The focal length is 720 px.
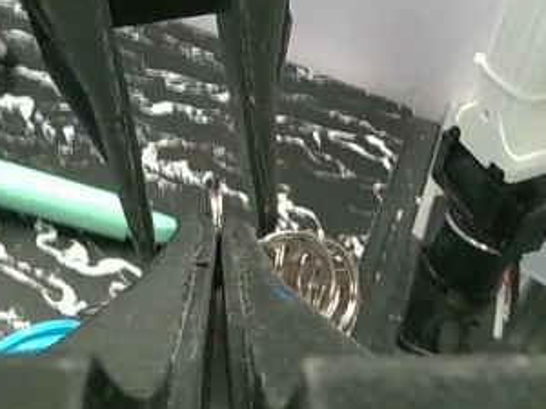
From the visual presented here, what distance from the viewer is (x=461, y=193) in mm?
530

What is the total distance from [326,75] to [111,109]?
68.8 cm

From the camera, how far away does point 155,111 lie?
69.8cm

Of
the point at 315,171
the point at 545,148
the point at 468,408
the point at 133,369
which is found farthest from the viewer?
the point at 315,171

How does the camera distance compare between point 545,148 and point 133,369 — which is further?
point 545,148

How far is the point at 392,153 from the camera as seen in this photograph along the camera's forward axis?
74.3cm

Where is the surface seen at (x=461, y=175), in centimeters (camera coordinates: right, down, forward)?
(13.5, -2.2, 52.5)

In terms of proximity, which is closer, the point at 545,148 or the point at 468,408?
the point at 468,408

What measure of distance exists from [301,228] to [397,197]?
0.122 m

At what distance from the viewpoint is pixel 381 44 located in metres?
0.816

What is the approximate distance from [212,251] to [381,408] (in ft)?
0.287

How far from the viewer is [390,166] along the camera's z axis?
2.378 feet

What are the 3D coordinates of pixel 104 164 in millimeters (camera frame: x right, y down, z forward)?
(-149, -36, 622)

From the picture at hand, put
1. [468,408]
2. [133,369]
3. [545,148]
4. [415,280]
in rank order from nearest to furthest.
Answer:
1. [468,408]
2. [133,369]
3. [545,148]
4. [415,280]

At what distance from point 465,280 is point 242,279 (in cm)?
49.8

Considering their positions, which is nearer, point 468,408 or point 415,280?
point 468,408

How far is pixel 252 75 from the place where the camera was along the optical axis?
17.4 cm

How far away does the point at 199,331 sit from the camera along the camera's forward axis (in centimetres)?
9.3

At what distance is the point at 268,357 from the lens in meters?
0.079

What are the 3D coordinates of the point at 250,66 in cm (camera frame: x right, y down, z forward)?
(-0.6, -3.4, 17.4)

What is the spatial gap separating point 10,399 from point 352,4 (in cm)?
80.5

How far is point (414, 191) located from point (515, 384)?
26.84 inches

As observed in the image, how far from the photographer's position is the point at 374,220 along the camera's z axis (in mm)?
656
